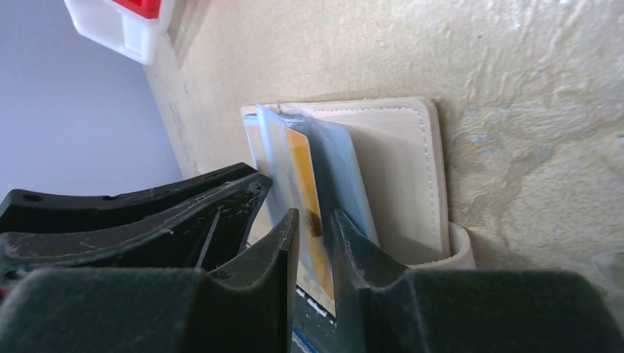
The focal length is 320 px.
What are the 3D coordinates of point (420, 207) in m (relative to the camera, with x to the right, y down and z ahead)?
(0.035, 0.009, 0.108)

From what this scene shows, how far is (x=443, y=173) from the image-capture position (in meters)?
0.10

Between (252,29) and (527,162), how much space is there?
15.0cm

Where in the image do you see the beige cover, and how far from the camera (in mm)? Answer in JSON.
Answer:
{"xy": [397, 162], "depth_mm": 110}

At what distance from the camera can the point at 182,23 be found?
0.927 ft

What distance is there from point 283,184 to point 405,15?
106 mm

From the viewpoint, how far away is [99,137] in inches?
25.16

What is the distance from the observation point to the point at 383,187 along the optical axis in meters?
0.12

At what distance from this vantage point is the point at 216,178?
0.625 ft

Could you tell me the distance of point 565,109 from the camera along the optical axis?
65 millimetres

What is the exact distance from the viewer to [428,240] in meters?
0.11

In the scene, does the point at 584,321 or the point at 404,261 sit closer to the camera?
the point at 584,321

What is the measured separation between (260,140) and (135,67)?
616 millimetres

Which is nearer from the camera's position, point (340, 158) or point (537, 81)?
point (537, 81)

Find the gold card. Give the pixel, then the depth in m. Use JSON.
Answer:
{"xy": [301, 162], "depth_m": 0.141}

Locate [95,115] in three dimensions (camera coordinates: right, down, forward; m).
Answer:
(-0.444, -0.133, 0.630)

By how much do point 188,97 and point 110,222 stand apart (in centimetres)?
23.8

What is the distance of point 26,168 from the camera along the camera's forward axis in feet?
1.92
